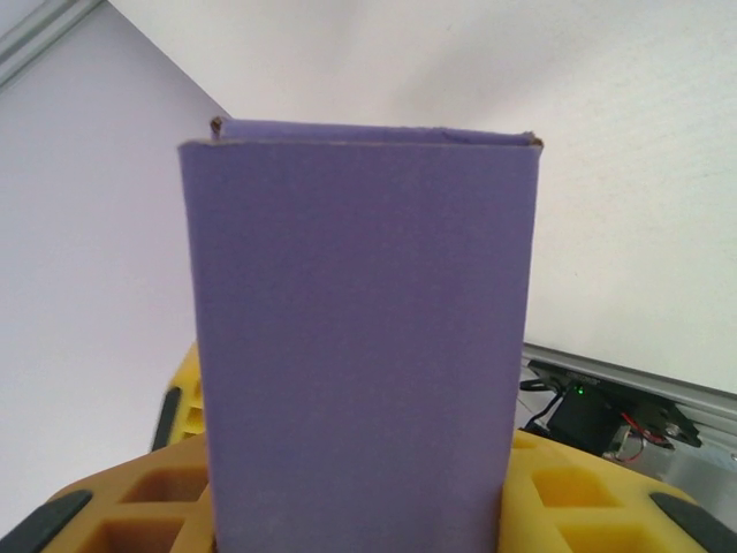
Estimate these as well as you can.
> Relative to the camera, is the spot at (675, 406) farther off than the spot at (143, 508)?
yes
> Does the spot at (565, 204) lie beyond 200mm of the camera?
yes
> is the camera less than 200mm away from the spot at (364, 17)
no
